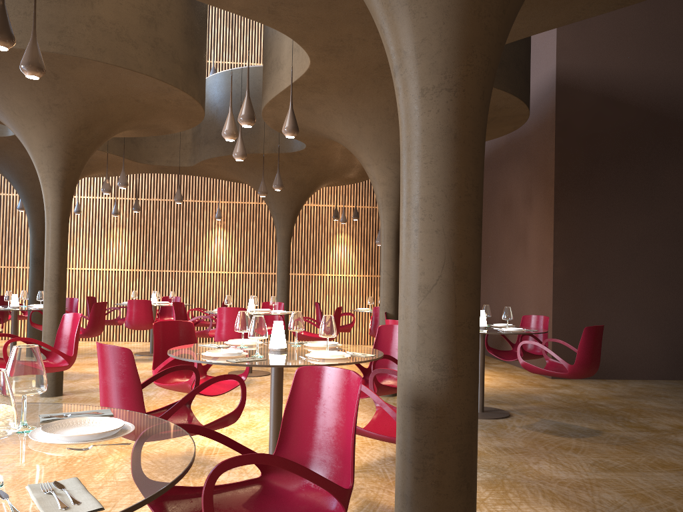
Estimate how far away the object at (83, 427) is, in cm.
201.2
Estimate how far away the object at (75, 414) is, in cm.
227.8
